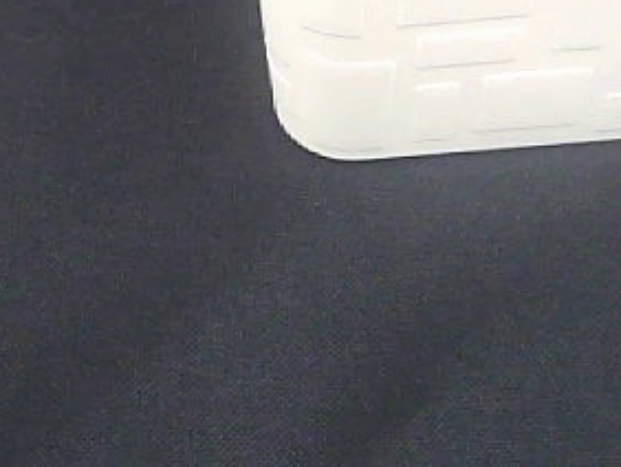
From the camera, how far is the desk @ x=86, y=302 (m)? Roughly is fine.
The camera is 0.38m from the desk @ x=86, y=302.

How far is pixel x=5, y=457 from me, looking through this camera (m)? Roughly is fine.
The camera is 0.35m from pixel x=5, y=457.

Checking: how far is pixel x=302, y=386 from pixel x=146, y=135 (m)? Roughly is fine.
Best guess: 0.12m.

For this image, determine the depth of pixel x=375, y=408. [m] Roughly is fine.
Roughly 0.37m.

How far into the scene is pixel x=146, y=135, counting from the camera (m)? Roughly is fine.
Maybe 0.43m.

